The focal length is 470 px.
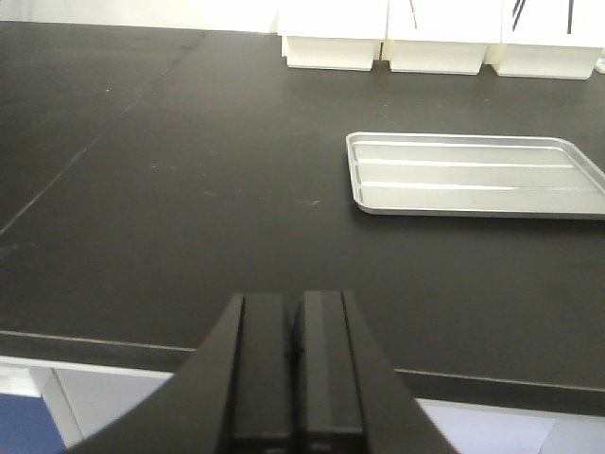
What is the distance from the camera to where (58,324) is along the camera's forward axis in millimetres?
293

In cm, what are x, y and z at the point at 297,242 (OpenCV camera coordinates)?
(0.2, 2.6, 36.3)

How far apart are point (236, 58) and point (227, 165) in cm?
37.5

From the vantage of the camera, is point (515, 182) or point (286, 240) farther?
point (515, 182)

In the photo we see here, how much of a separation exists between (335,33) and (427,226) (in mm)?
388

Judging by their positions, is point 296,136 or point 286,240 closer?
point 286,240

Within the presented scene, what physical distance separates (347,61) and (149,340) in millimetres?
545

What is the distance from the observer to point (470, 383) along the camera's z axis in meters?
0.27

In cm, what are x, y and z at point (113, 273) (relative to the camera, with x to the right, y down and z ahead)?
(-12.8, 4.6, 33.2)

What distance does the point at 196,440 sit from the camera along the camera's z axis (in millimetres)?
64

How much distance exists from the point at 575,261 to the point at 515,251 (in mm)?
42

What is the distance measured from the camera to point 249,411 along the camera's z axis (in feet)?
0.26

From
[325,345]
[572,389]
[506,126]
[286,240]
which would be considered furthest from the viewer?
[506,126]

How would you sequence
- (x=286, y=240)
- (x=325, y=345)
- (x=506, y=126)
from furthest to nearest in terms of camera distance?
1. (x=506, y=126)
2. (x=286, y=240)
3. (x=325, y=345)

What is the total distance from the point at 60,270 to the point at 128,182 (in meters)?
0.12

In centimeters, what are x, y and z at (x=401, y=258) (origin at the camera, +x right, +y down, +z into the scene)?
(7.9, 3.7, 35.0)

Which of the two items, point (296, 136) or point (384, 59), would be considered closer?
point (296, 136)

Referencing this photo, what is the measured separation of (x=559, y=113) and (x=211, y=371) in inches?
25.08

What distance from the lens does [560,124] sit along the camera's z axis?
0.57m

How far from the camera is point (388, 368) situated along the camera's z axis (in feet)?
0.28

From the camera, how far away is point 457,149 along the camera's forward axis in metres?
0.49

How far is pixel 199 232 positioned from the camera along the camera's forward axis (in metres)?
0.37

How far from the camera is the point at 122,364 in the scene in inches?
11.59
